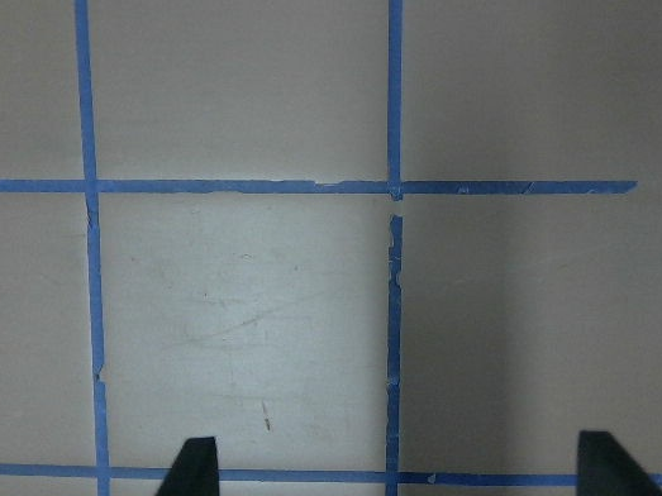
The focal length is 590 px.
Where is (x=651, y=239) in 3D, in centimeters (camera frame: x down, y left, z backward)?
(-0.6, -25.1, -45.2)

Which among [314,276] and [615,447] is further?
[314,276]

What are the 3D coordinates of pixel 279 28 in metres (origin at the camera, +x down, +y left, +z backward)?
(-0.168, 0.040, -0.446)

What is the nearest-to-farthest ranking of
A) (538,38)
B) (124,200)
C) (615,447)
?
(615,447) → (538,38) → (124,200)

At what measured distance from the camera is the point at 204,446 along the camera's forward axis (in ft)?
0.462

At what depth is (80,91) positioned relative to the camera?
46.1 cm

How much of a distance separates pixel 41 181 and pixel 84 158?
0.130 feet

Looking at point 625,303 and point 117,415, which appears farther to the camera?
point 117,415

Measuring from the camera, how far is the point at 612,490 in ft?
0.408

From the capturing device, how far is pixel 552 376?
47.1 centimetres

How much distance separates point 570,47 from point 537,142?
75mm

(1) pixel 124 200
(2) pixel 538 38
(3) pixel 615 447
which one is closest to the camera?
(3) pixel 615 447

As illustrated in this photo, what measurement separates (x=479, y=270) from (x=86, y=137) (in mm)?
327

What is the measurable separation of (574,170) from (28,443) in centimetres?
49.9

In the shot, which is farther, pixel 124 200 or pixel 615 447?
pixel 124 200

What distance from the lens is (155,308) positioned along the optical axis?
48.1 centimetres

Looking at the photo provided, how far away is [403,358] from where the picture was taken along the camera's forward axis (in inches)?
18.73

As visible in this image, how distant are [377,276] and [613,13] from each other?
0.268m

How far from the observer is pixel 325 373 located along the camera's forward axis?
481mm

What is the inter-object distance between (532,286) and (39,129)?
1.338 ft

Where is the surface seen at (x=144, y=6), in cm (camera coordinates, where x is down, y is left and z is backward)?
(-18.5, 14.2, -44.9)

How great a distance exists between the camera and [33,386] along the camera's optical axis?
1.625 feet

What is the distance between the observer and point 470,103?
0.446 metres
